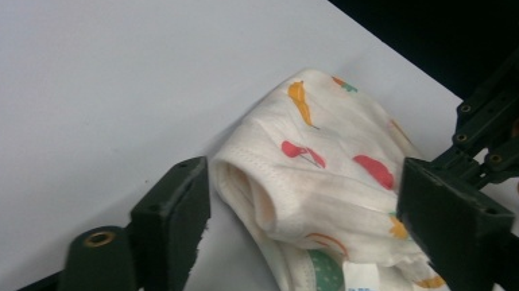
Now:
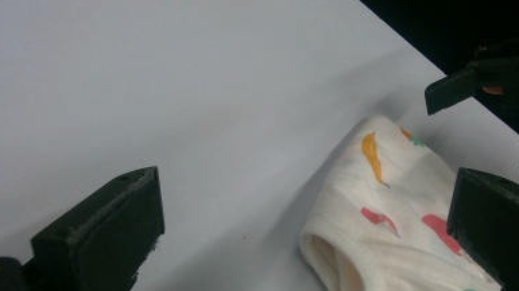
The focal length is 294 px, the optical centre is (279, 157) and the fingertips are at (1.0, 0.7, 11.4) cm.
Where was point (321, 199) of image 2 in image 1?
[237, 131]
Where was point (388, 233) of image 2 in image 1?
[308, 161]
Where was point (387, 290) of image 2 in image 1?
[302, 213]
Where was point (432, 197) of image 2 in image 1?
[365, 140]
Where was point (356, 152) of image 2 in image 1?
[281, 95]
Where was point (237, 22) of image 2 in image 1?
out of view
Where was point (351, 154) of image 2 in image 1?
[275, 96]
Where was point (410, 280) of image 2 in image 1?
[329, 203]
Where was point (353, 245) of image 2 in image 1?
[265, 169]
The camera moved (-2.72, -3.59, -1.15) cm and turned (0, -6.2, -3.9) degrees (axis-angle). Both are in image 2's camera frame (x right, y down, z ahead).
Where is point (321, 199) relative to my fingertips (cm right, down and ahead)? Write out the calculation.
Match in image 1: (237, 131)
Lens distortion: small
With the camera's turn undone = (237, 131) rotated by (0, 6.2, 3.9) degrees = (271, 130)
Disparity in y = 130 − 199 = -69 px
Pixels from centre = 130 − 157 = -27 px
Depth = (focal length × move down − pixels from centre × move ahead) ÷ disparity = (294 × (-3.59) − (-27) × (-1.15)) ÷ (-69) = (-1055.46 − 31.05) ÷ (-69) = -1086.51 ÷ (-69) = 15.7 cm
Right of the camera = (x − centre x) × depth ÷ focal length = (321 − 279) × 15.7 ÷ 294 = 2.2 cm
Down from the camera = (y − centre y) × depth ÷ focal length = (199 − 157) × 15.7 ÷ 294 = 2.2 cm
Offset = (right, down, depth) − fingertips = (2.2, 2.2, 15.7) − (1.0, 0.7, 11.4) = (1.2, 1.5, 4.3) cm
Between the fingers? no
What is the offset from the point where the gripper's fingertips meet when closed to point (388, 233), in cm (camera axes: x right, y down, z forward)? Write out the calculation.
Match in image 1: (308, 161)
Lens distortion: small
With the camera's turn undone = (308, 161) rotated by (0, 6.2, 3.9) degrees = (340, 164)
Disparity in y = 164 − 233 = -69 px
Pixels from centre = 164 − 157 = 7 px
Depth = (focal length × move down − pixels from centre × move ahead) ÷ disparity = (294 × (-3.59) − 7 × (-1.15)) ÷ (-69) = (-1055.46 − (-8.05)) ÷ (-69) = -1047.41 ÷ (-69) = 15.2 cm
Right of the camera = (x − centre x) × depth ÷ focal length = (388 − 279) × 15.2 ÷ 294 = 5.6 cm
Down from the camera = (y − centre y) × depth ÷ focal length = (233 − 157) × 15.2 ÷ 294 = 3.9 cm
Offset = (right, down, depth) − fingertips = (5.6, 3.9, 15.2) − (1.0, 0.7, 11.4) = (4.6, 3.2, 3.8) cm
Between the fingers? no
